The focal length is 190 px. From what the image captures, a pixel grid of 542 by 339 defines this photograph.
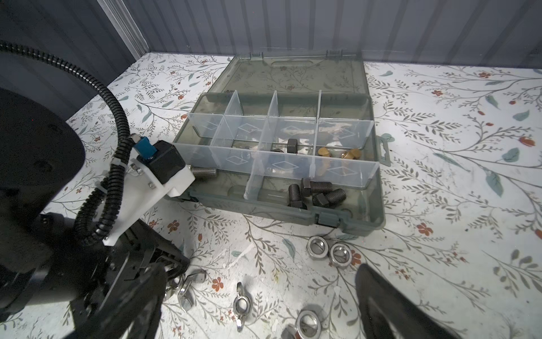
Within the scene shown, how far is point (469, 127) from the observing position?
0.941 ft

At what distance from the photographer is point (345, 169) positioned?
23.5 centimetres

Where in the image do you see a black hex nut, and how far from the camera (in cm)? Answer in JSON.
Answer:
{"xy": [292, 145], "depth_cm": 29.5}

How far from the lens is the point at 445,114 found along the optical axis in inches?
12.08

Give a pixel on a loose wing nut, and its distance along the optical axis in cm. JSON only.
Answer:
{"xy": [242, 305], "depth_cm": 21.2}

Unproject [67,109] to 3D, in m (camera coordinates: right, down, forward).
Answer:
(-0.560, -0.151, 0.550)

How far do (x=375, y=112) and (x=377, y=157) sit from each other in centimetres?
14.5

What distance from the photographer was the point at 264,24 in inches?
18.80

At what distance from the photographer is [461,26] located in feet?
1.144

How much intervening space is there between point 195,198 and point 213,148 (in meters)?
0.069

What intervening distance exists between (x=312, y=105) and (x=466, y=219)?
0.245m

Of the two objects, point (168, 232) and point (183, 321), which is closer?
point (183, 321)

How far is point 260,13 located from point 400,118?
1.271 feet

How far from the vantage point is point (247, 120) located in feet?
0.997

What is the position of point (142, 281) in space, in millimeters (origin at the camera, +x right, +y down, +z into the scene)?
(-49, 45, 78)

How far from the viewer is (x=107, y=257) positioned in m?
0.164

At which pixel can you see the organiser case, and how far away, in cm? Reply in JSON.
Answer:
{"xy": [378, 211], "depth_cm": 20.5}

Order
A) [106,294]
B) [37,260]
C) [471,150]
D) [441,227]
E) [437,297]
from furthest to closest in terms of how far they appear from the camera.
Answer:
[471,150], [441,227], [437,297], [106,294], [37,260]

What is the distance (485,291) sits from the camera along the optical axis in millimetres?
186

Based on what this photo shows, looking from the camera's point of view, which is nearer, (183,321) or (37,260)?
(37,260)
